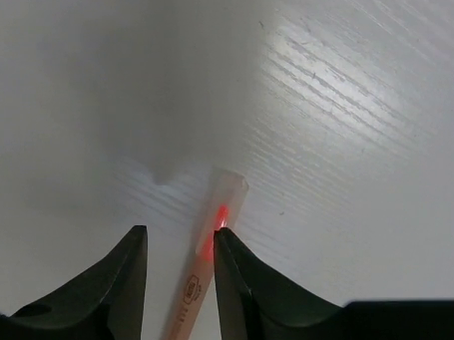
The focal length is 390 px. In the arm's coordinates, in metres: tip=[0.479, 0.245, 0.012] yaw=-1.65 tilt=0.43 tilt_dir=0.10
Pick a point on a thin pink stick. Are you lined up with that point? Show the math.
Thin pink stick: pixel (198, 307)
Going straight down, the gripper lands at: (184, 198)
Gap right in the picture ≈ 0.006 m
Gap up in the picture ≈ -0.063 m
Picture right, in the arm's axes = (cos(yaw), sin(yaw)) = (cos(-1.65), sin(-1.65)) = (-0.079, -0.997)
Picture up, in the arm's axes = (-sin(yaw), cos(yaw)) = (0.997, -0.079)
Move = gap right × picture right + gap up × picture up = 0.006 × (-0.079, -0.997) + (-0.063) × (0.997, -0.079) = (-0.063, -0.001) m
New position = tip + move = (0.479, 0.245) + (-0.063, -0.001) = (0.416, 0.244) m
Length of the move = √((-0.063)² + (-0.001)²) = 0.063 m
Lined up (within 0.02 m)? 0.063 ≥ 0.02, so no
